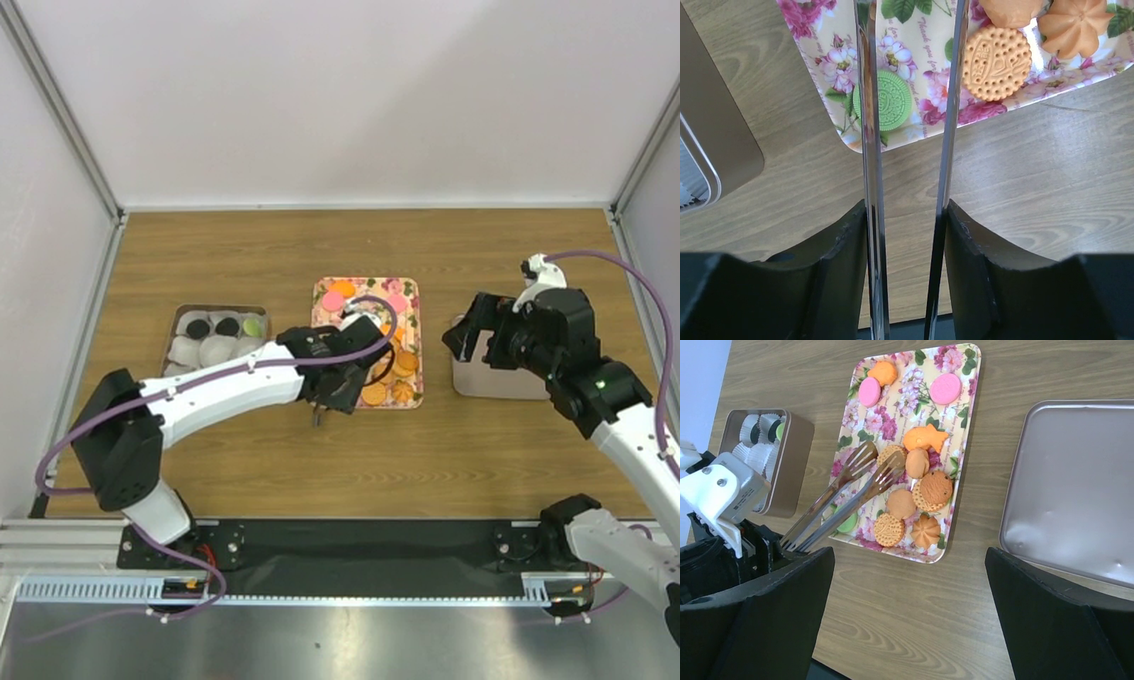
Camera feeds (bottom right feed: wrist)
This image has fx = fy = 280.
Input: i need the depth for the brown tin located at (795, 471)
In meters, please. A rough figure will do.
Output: 0.48
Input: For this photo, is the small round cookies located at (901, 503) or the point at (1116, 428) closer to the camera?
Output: point at (1116, 428)
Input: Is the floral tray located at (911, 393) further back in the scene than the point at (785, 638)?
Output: yes
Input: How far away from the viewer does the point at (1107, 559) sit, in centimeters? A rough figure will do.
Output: 27
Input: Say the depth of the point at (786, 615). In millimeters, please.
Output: 92
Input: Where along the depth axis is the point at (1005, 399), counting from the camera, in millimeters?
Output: 339
